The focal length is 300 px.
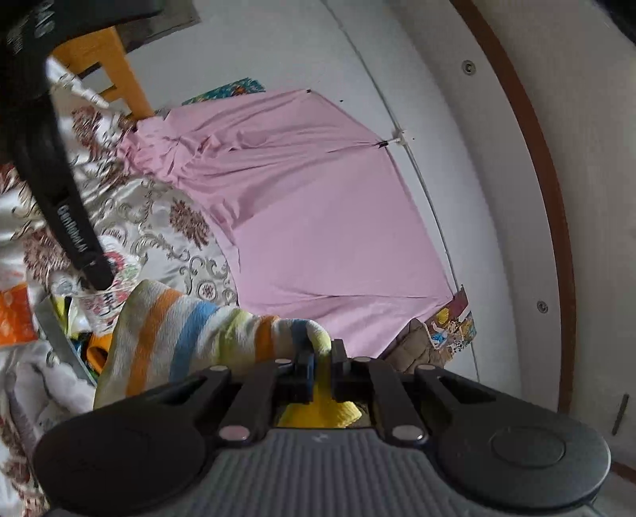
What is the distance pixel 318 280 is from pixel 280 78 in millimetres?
949

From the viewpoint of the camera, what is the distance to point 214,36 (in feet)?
3.285

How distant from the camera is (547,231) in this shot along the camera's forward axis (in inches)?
52.02

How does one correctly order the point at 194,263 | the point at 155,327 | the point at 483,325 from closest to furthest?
1. the point at 155,327
2. the point at 194,263
3. the point at 483,325

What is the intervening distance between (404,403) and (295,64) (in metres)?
1.512

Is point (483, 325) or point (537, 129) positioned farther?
point (483, 325)

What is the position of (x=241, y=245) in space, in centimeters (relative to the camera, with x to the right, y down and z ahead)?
(-28.8, -11.6, 103.0)

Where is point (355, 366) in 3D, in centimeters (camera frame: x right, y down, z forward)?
(1.2, 3.1, 10.0)

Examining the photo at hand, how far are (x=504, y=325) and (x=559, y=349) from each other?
482 mm

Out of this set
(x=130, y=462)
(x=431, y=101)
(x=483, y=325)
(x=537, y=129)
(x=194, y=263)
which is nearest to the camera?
(x=130, y=462)

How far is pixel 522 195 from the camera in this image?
135.7 cm

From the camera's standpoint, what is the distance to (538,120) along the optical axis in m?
1.059

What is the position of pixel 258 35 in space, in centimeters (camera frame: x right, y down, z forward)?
(-31.2, -119.1, 106.7)

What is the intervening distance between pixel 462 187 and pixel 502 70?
2.444 ft

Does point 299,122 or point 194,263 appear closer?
point 194,263

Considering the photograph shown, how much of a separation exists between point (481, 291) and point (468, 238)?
0.353 metres

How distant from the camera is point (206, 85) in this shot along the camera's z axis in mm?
1034

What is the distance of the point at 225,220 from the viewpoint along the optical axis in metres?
1.002

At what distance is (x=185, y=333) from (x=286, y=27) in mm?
1636

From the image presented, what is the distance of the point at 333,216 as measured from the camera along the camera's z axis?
1.218 m

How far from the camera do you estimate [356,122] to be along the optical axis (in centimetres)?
126.3

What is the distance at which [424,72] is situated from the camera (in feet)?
4.508

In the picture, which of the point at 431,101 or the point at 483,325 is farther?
the point at 483,325
